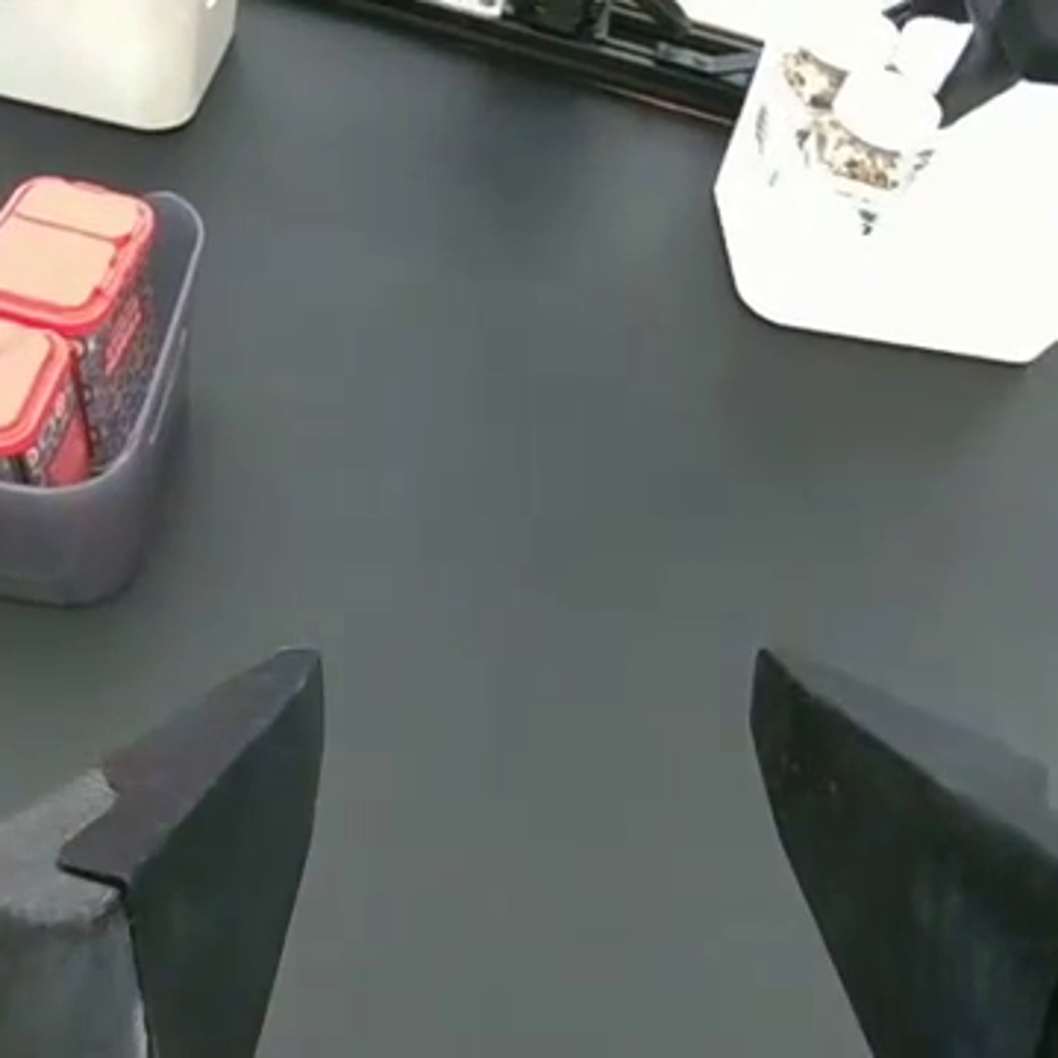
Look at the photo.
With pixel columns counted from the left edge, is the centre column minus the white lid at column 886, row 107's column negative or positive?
negative

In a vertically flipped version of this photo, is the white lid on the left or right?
right

